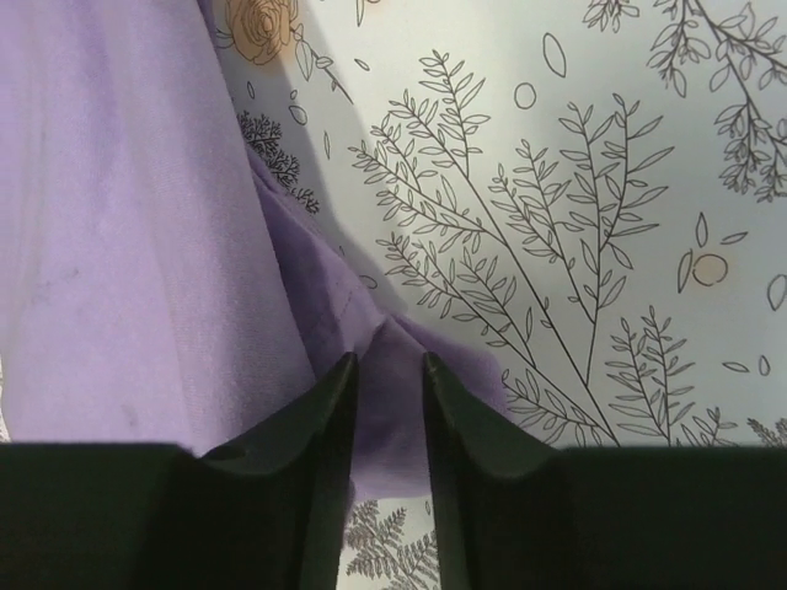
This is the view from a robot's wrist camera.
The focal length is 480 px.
* **left/right shift for the lavender cloth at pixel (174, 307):** 5.9cm to the left
* **depth to the lavender cloth:** 13.2cm
